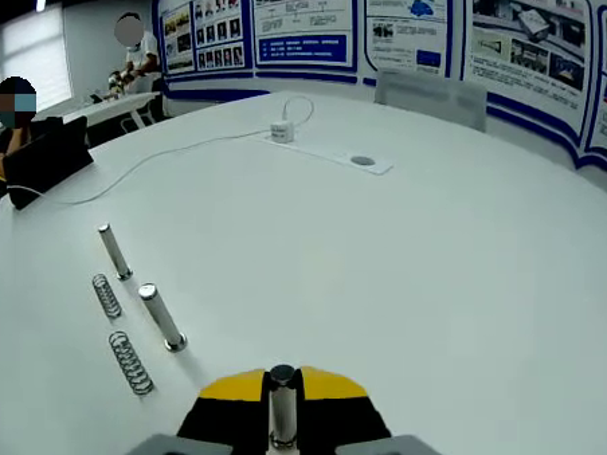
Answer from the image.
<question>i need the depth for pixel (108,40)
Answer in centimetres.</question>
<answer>283.8 centimetres</answer>
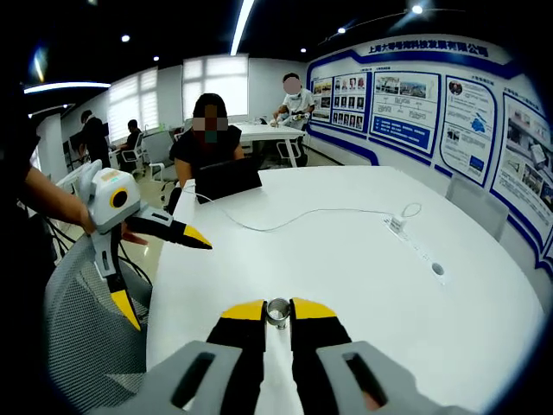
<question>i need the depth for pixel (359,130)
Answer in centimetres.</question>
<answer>262.9 centimetres</answer>
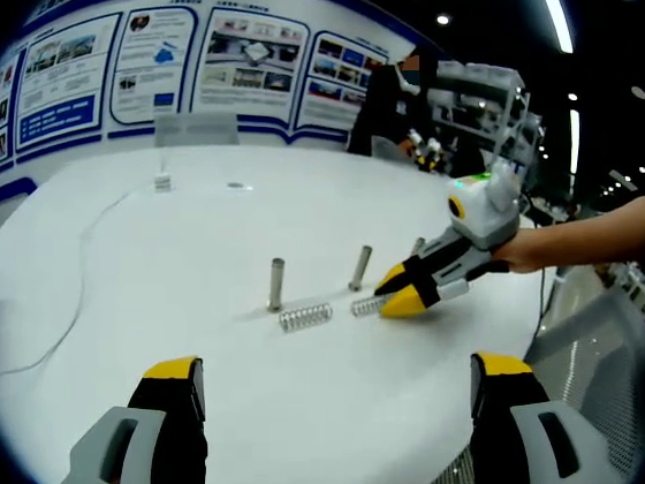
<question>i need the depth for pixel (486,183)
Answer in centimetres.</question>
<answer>18.9 centimetres</answer>
